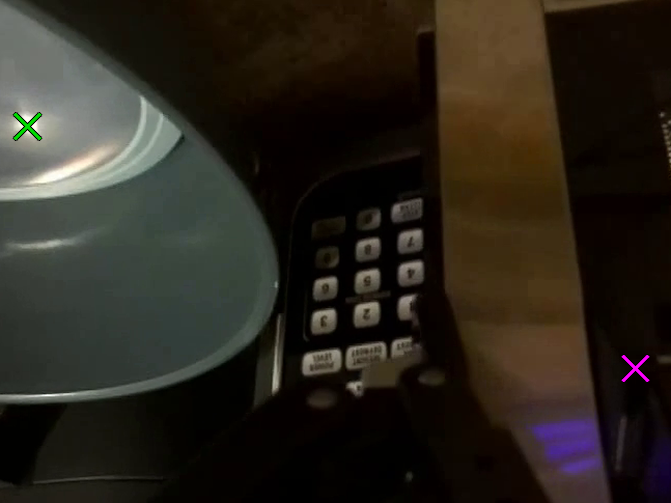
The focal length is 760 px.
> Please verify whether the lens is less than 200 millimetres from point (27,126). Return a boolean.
False
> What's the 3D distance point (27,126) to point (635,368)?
Between point (27,126) and point (635,368), the distance is 297 millimetres.
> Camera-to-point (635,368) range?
Point (635,368) lies at roughly 134 millimetres from the camera.
